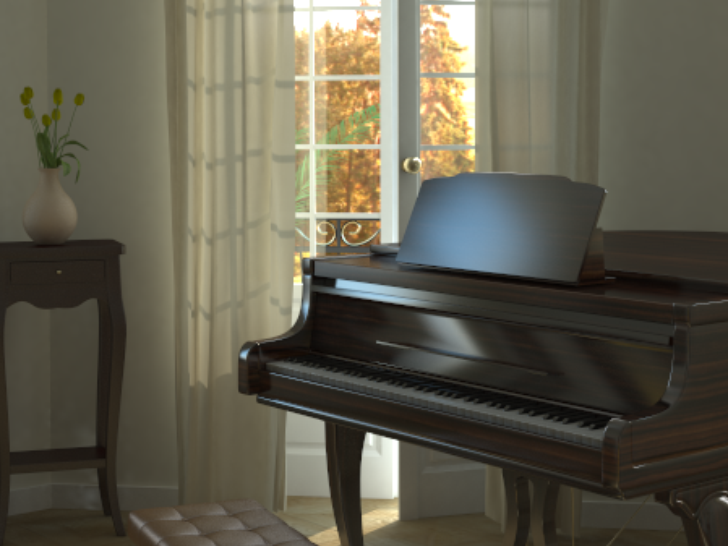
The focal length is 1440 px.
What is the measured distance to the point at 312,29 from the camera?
597 cm

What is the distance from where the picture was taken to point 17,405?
5.84 metres

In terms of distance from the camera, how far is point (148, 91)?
575cm

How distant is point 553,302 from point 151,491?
2.67 meters

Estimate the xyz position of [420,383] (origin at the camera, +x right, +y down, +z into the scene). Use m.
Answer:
(0.16, 0.30, 4.06)

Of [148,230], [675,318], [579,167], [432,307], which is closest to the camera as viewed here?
[675,318]

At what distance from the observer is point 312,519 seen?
5829mm

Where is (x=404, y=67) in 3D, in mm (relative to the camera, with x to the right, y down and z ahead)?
(159, -811, 5631)

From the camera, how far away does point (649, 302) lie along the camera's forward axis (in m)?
3.51

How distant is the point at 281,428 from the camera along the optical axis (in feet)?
18.5

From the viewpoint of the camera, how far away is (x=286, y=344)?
14.7 feet

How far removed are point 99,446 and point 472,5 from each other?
2.31 m

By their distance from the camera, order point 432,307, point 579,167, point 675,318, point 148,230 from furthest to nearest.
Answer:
point 148,230 → point 579,167 → point 432,307 → point 675,318

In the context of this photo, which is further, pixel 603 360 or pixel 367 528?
pixel 367 528

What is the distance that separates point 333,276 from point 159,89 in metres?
1.67

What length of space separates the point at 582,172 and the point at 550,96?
315 mm

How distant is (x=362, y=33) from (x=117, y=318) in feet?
5.19

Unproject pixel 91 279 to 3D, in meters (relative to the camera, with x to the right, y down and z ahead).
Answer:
(-1.03, 0.02, 5.43)

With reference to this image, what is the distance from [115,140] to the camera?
5786 millimetres

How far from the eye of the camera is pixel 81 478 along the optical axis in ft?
19.5

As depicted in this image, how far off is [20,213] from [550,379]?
2787 mm

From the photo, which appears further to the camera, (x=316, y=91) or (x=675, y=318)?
(x=316, y=91)

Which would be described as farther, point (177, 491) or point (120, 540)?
point (177, 491)
